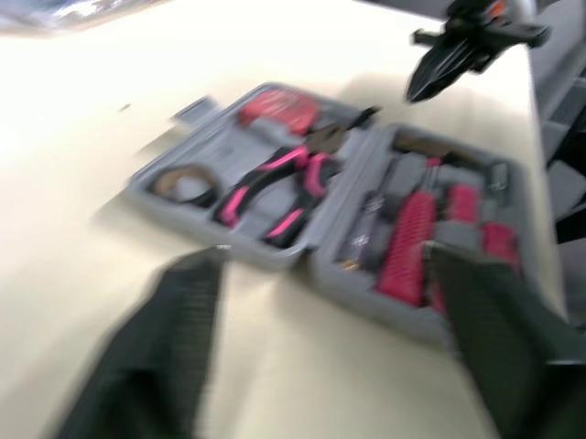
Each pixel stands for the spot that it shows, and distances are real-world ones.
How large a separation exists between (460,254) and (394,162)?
200 mm

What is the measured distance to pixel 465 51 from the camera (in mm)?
282

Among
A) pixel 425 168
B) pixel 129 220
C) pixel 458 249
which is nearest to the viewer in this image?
pixel 458 249

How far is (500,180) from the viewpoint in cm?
27.8

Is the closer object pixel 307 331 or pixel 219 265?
pixel 219 265

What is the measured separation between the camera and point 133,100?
337 millimetres

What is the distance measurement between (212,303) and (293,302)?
111mm

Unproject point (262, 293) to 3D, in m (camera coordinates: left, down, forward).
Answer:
(0.017, 0.040, 0.199)

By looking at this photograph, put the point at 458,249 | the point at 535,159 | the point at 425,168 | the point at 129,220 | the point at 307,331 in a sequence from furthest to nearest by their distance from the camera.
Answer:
the point at 535,159 → the point at 425,168 → the point at 129,220 → the point at 307,331 → the point at 458,249

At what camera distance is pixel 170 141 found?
0.294 m

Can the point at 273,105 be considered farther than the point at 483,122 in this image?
No

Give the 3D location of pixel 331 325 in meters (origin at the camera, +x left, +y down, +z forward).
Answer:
(-0.020, 0.055, 0.190)

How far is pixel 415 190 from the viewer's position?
253 millimetres

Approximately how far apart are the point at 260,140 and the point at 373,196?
0.104 metres

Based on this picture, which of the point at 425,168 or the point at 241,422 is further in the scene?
the point at 425,168

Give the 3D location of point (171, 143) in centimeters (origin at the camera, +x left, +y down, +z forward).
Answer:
(10.0, -6.4, 29.3)

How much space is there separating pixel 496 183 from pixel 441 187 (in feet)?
0.165

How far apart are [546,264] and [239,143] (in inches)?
9.24

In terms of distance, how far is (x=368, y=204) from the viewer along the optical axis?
24.0 centimetres

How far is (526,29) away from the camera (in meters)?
0.261

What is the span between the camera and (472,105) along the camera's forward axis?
0.415 meters

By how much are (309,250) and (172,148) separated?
0.126 m

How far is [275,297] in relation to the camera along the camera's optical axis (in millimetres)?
198
